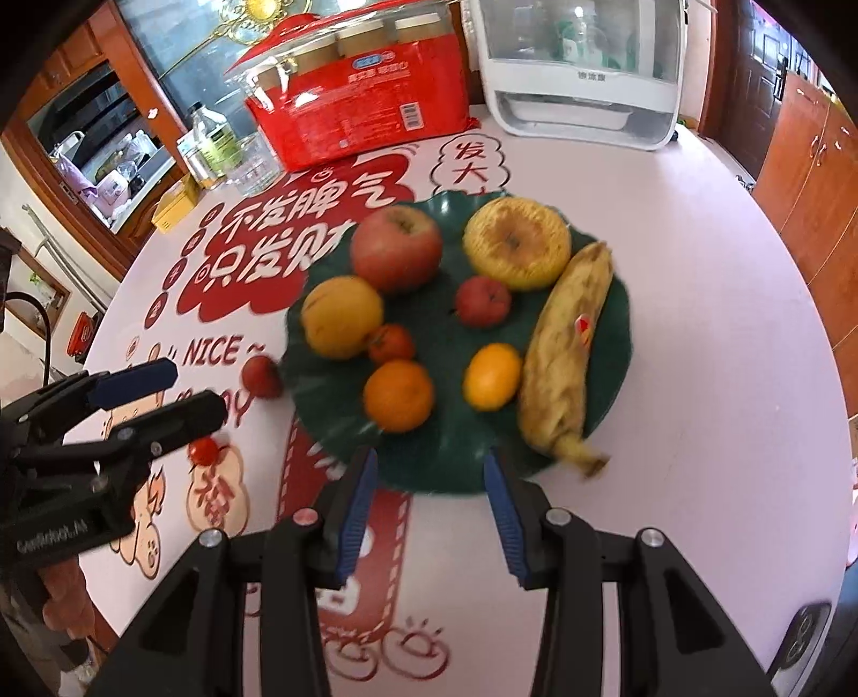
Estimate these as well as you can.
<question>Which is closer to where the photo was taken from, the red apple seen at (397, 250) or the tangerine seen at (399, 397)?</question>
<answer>Closer: the tangerine</answer>
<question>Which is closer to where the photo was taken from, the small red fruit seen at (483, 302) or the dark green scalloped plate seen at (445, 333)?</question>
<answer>Closer: the small red fruit</answer>
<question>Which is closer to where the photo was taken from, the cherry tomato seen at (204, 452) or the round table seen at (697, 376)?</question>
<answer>Closer: the round table</answer>
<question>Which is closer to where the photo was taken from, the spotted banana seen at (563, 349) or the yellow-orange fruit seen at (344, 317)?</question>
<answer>Closer: the spotted banana</answer>
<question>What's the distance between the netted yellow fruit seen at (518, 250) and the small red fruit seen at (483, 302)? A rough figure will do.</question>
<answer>My estimate is 4 centimeters.</answer>
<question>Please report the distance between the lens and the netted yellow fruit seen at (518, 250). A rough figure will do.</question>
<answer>The netted yellow fruit seen at (518, 250) sits about 18 centimeters away.</answer>
